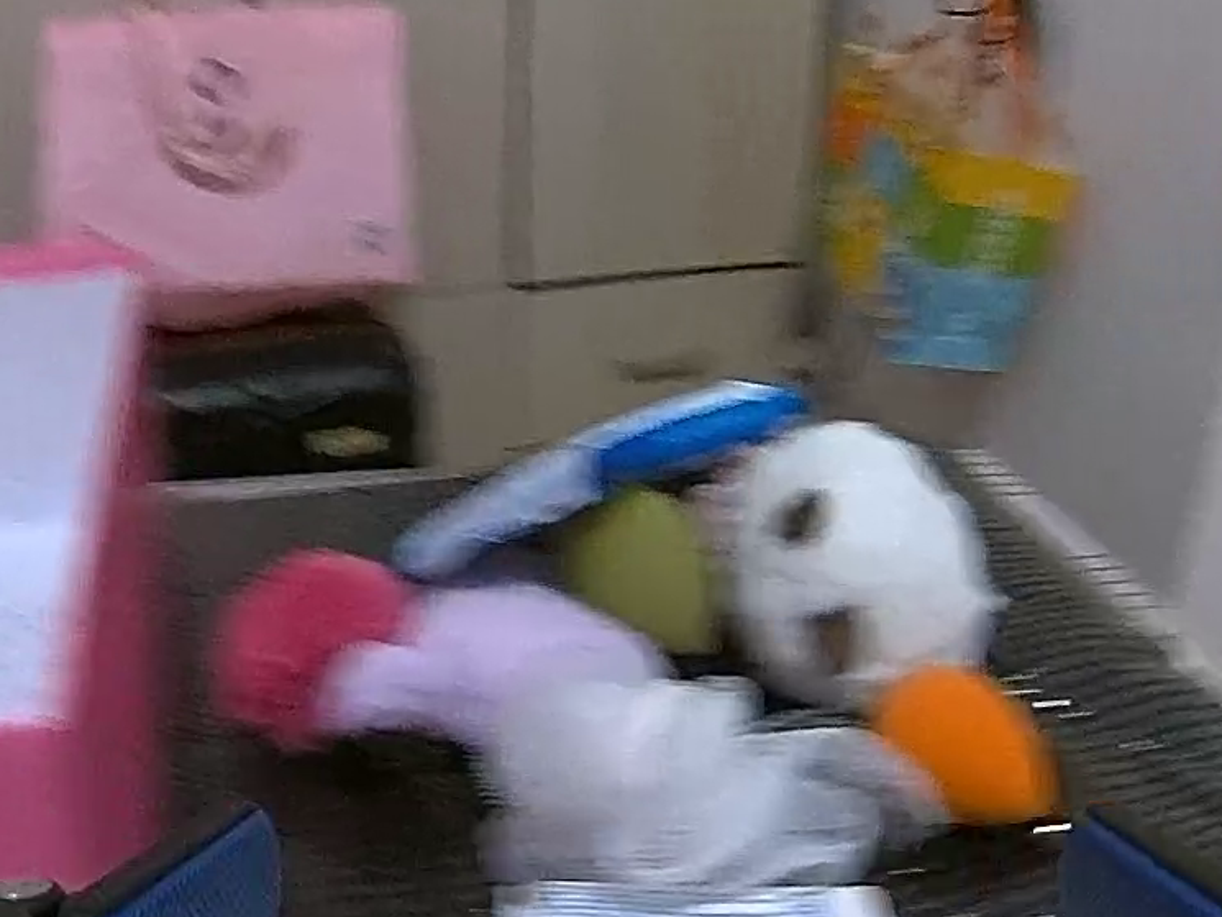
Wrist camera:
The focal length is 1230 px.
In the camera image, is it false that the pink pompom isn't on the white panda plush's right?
no
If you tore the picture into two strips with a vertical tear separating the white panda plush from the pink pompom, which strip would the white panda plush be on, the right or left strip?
right
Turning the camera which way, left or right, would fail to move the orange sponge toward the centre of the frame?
left
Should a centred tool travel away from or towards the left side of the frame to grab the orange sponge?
away from
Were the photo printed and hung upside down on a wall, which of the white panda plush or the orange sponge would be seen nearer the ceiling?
the orange sponge
